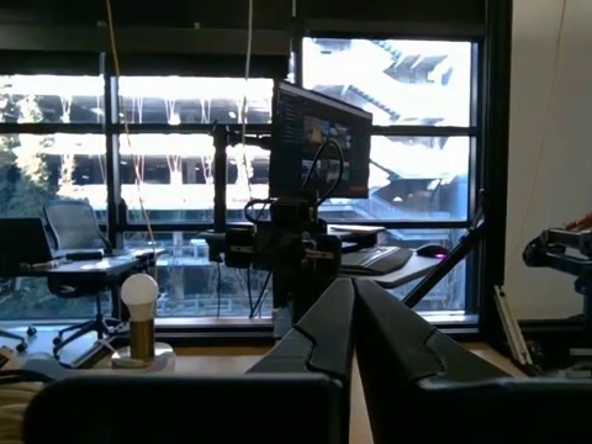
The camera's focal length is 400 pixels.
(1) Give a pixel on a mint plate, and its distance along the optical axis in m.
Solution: Not in frame.
